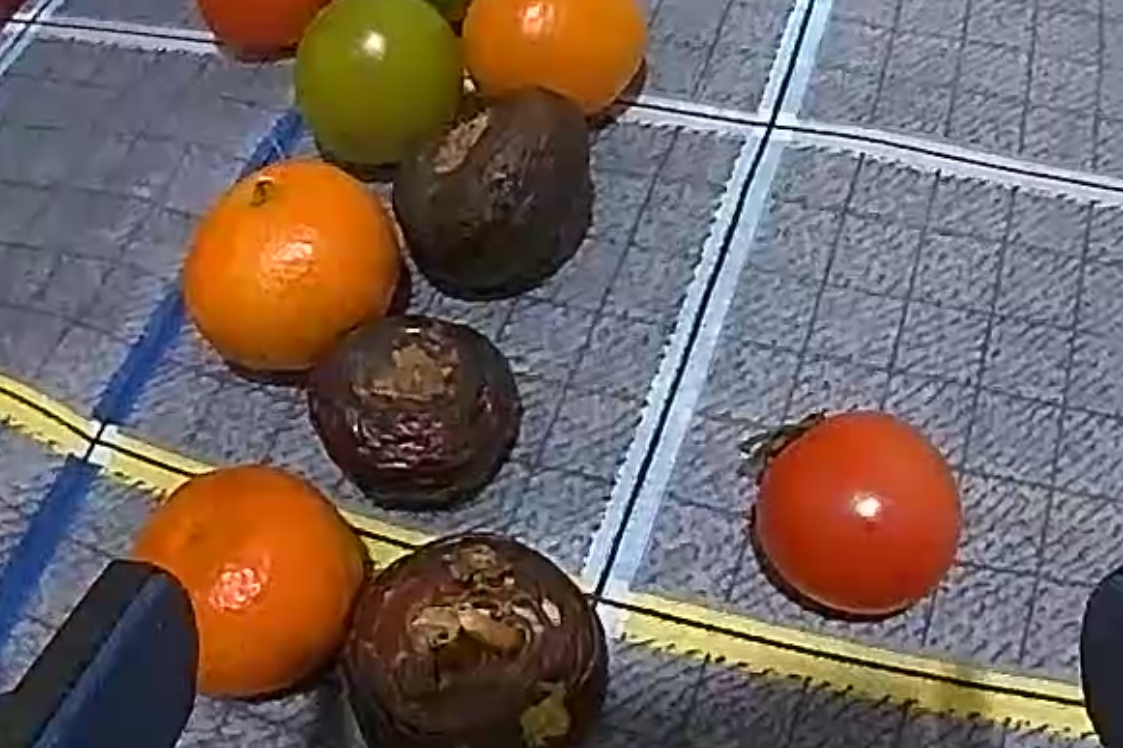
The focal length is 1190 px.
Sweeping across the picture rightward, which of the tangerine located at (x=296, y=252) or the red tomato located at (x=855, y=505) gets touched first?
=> The tangerine.
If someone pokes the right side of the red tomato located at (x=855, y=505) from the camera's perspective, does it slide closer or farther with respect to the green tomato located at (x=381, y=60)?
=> Closer.
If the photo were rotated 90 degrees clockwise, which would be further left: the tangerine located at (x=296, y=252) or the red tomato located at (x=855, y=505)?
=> The red tomato.
